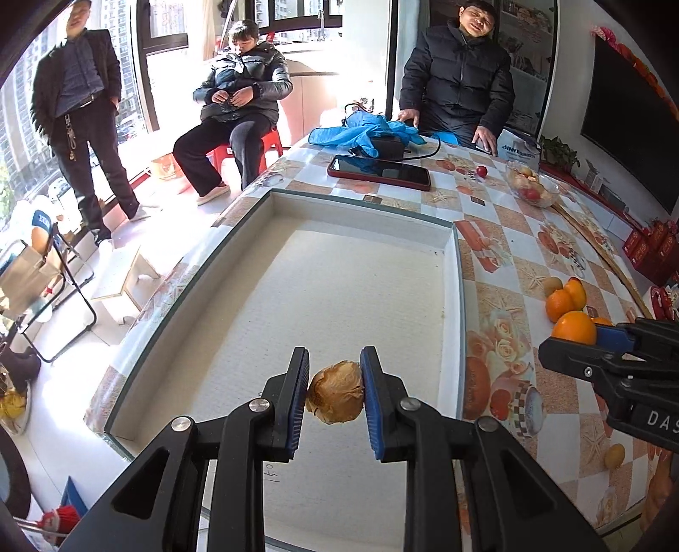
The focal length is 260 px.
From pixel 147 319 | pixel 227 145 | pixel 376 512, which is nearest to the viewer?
pixel 376 512

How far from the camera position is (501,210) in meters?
0.337

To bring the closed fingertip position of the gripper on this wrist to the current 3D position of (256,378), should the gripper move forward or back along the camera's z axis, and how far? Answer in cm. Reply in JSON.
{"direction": "forward", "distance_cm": 4.1}

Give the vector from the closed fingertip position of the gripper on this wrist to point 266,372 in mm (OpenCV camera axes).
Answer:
(-47, 24, 45)

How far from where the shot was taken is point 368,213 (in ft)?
0.883

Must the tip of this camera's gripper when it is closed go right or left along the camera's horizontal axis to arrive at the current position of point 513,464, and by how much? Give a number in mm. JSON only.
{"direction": "right", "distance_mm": 50}

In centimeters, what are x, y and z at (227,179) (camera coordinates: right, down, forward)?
(-68.0, -71.1, 148.0)

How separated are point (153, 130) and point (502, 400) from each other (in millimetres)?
2211

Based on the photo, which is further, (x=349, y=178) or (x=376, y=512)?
(x=349, y=178)

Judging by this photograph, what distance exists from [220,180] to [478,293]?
1.509m

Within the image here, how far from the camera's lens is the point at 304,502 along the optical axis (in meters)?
0.119

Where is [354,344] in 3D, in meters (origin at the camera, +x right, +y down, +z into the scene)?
(0.016, 0.041, 0.194)

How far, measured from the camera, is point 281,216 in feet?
0.973

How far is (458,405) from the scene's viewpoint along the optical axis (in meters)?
0.132

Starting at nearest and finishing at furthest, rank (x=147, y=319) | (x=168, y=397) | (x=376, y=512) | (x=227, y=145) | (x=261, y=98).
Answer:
(x=376, y=512) < (x=168, y=397) < (x=147, y=319) < (x=261, y=98) < (x=227, y=145)

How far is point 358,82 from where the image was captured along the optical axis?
1.002 meters

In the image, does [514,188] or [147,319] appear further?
[514,188]

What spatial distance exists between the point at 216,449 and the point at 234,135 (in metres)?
1.250

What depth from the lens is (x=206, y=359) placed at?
0.179 meters

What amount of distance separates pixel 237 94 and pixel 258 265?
1.248m

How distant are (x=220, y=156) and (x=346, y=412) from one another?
1.625 m

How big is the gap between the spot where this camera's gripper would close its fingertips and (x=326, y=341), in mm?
64

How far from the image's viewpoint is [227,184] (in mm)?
1408

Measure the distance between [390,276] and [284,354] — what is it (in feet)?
0.395

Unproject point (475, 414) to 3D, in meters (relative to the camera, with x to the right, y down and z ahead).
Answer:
(0.106, 0.092, 0.156)

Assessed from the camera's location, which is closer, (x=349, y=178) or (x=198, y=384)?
(x=198, y=384)

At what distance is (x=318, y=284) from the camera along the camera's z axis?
23.0cm
